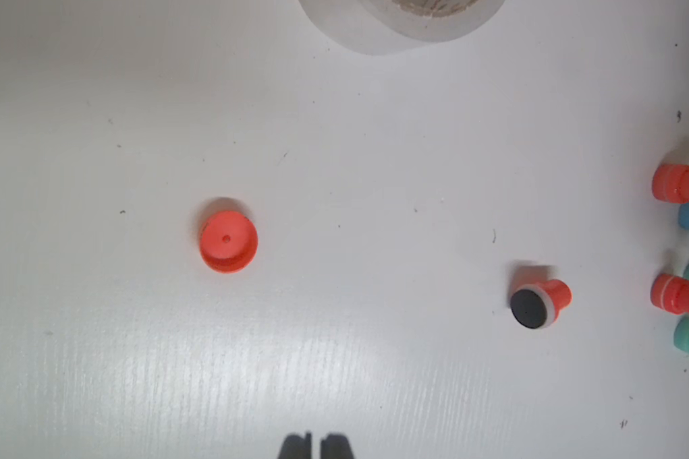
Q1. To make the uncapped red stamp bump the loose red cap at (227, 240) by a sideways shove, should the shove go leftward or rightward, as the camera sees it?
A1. leftward

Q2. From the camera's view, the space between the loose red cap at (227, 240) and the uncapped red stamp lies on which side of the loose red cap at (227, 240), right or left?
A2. right

